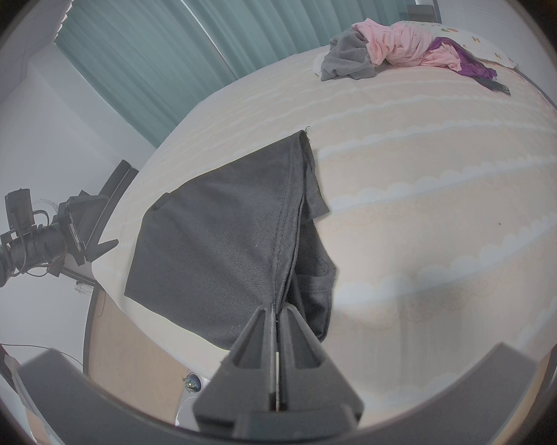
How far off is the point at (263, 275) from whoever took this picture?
around 0.121m
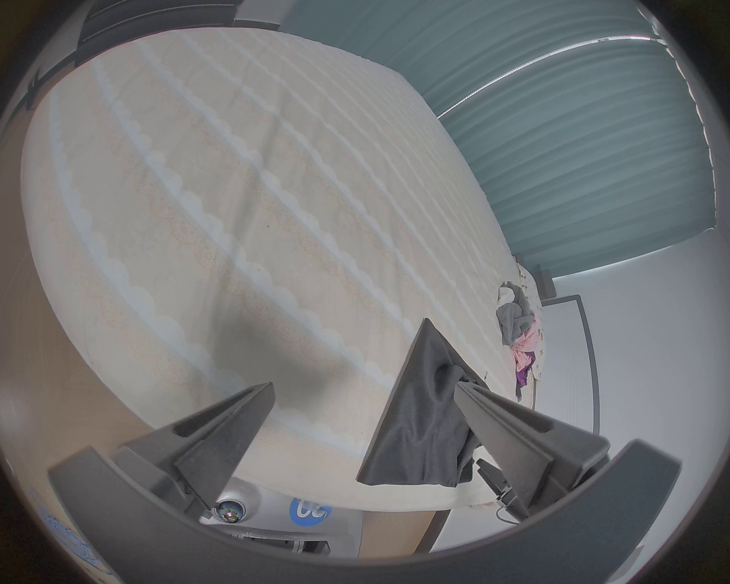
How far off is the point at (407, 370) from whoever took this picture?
around 0.220m
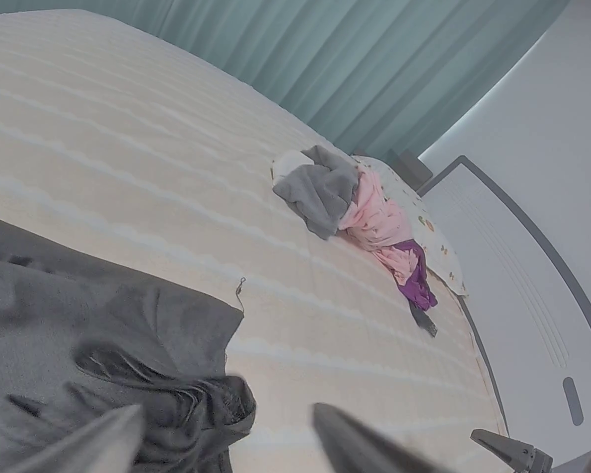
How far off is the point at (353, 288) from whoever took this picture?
around 0.409m
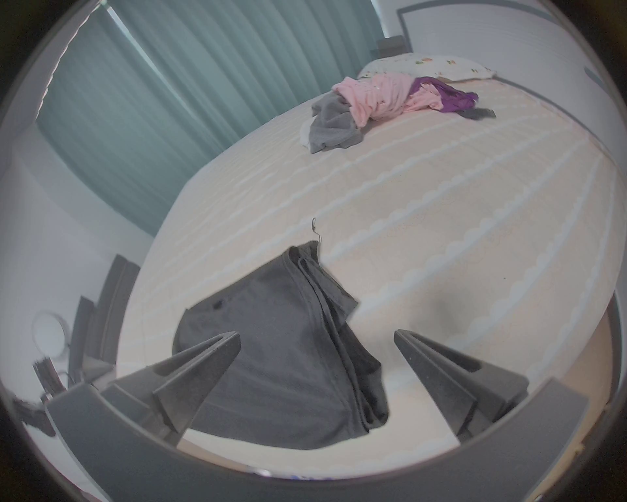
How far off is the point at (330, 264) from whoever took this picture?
around 0.206m
